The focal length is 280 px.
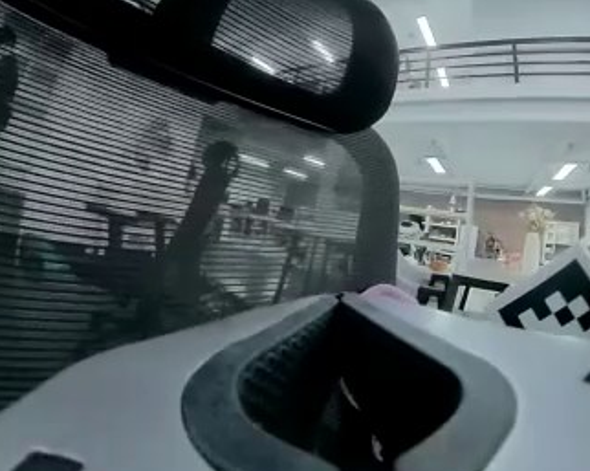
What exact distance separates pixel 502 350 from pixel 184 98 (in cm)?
20.9

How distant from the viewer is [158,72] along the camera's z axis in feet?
0.506

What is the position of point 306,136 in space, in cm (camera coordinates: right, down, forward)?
(0.9, -8.6, 22.9)

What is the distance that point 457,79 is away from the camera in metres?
2.941

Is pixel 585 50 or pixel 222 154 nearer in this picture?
pixel 222 154

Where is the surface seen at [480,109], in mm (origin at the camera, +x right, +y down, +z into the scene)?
(2258, -1458, 2619)

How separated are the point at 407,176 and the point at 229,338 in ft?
18.505

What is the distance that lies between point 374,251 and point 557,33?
177.86 inches

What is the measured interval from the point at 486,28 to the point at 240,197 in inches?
180.18

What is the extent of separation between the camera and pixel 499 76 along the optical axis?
247.3 cm

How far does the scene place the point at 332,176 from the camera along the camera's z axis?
0.816 feet

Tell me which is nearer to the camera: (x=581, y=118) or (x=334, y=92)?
(x=334, y=92)

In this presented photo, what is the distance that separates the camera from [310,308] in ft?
0.348

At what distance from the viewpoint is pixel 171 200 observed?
0.566 feet

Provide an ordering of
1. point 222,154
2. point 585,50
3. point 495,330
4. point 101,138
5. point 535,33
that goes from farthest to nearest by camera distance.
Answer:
point 535,33 → point 585,50 → point 222,154 → point 101,138 → point 495,330

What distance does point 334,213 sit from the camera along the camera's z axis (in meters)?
0.253

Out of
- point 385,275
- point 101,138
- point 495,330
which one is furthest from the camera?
point 385,275

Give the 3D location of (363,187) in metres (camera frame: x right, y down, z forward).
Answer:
(0.070, -0.047, 0.271)

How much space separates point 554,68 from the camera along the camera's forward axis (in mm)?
2083

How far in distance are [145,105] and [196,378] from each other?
15.9 centimetres

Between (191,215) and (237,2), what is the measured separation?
0.505 feet

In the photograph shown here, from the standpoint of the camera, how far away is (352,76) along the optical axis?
203 mm

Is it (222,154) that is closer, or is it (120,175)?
(120,175)
